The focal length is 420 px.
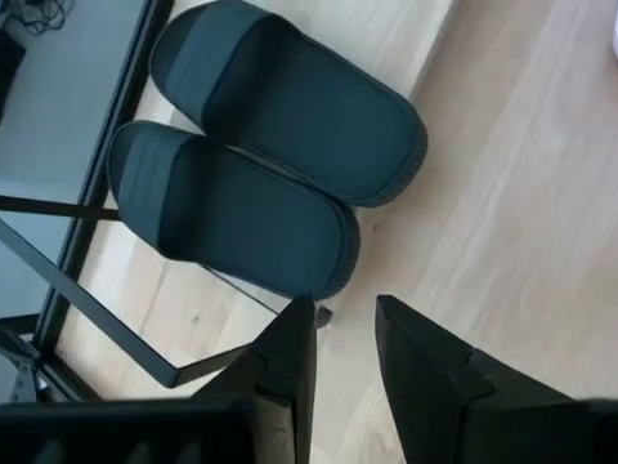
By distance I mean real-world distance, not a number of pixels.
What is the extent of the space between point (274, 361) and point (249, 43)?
247 mm

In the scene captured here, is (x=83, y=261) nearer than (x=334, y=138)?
No

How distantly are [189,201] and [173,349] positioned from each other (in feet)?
0.623

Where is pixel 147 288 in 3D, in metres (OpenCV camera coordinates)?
(-0.170, 0.059, 0.435)

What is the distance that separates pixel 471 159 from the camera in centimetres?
30.1

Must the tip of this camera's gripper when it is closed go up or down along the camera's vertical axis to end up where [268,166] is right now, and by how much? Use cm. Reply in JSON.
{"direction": "up", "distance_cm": 6.7}

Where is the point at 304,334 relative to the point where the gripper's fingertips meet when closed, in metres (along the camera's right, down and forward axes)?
(-0.010, 0.000, -0.029)

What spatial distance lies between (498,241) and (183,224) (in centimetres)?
22.3

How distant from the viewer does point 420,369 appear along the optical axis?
0.074m

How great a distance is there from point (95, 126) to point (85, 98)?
153mm

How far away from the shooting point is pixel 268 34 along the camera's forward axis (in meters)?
0.275

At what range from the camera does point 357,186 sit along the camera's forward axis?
260 millimetres

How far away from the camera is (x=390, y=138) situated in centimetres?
25.3

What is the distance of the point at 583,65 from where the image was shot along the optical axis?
273 mm

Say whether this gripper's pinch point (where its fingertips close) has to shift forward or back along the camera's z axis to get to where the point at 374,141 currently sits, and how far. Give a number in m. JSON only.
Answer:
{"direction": "forward", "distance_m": 0.148}

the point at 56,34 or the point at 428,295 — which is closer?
the point at 428,295

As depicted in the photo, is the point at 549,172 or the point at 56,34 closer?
the point at 549,172

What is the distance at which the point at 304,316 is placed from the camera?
90 millimetres

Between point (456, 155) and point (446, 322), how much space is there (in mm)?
123

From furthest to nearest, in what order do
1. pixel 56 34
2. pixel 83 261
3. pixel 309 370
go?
pixel 56 34 > pixel 83 261 > pixel 309 370

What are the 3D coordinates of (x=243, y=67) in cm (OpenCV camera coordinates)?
(-4.3, -10.8, 27.4)

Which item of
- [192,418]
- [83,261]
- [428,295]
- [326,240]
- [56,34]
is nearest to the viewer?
[192,418]

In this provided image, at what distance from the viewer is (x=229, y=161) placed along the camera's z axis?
301mm

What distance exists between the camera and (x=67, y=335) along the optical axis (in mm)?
489

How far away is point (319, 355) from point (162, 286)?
18.4cm

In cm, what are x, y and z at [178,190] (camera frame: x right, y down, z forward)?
(-9.0, -2.9, 28.8)

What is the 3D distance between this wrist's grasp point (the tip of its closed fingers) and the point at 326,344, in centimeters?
24.6
